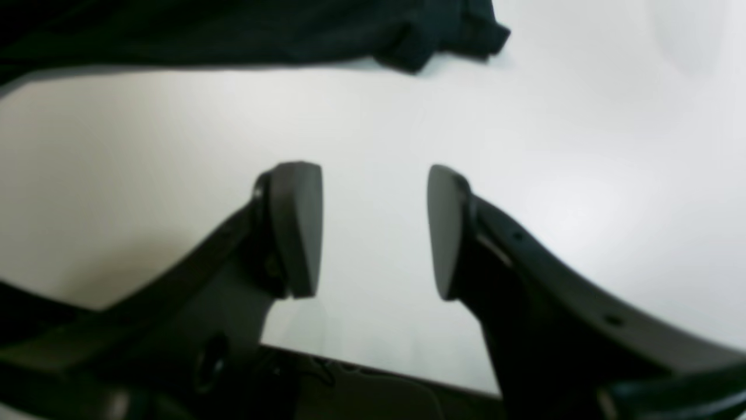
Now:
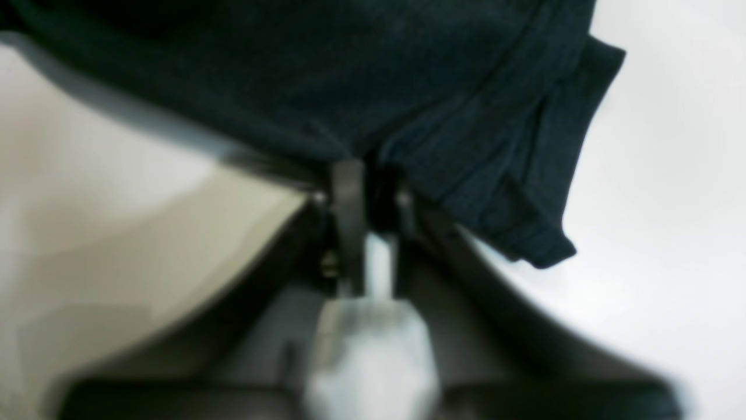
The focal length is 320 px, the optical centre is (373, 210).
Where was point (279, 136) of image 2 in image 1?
[299, 35]
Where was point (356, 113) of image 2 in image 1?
[337, 18]
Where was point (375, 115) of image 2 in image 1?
[347, 17]
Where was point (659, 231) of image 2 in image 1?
[524, 42]
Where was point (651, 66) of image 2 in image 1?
out of view
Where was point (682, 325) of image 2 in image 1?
[555, 87]
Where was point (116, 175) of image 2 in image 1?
[206, 86]
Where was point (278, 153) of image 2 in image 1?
[301, 45]
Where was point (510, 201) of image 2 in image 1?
[435, 38]
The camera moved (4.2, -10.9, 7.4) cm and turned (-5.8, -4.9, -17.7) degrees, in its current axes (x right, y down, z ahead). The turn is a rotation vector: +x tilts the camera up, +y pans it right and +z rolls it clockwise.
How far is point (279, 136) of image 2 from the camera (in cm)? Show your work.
In image 1: (299, 35)
Lens distortion: small
With the camera's turn undone = (299, 35) rotated by (5.8, 4.9, 17.7) degrees = (388, -19)
Parallax in y = -19 - 136 = -155 px
Pixels from centre = -19 - 210 = -229 px
Depth = (focal length × move down - pixels from centre × move ahead) / parallax = (320 × (-10.9) - (-229) × 7.4) / (-155) = (-3488 - (-1694.6)) / (-155) = -1793.4 / (-155) = 11.6 cm
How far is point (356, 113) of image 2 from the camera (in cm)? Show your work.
In image 1: (337, 18)
Lens distortion: small
With the camera's turn undone = (337, 18) rotated by (5.8, 4.9, 17.7) degrees = (432, -27)
Parallax in y = -27 - 113 = -140 px
Pixels from centre = -27 - 210 = -237 px
Depth = (focal length × move down - pixels from centre × move ahead) / parallax = (320 × (-10.9) - (-237) × 7.4) / (-140) = (-3488 - (-1753.8)) / (-140) = -1734.2 / (-140) = 12.4 cm
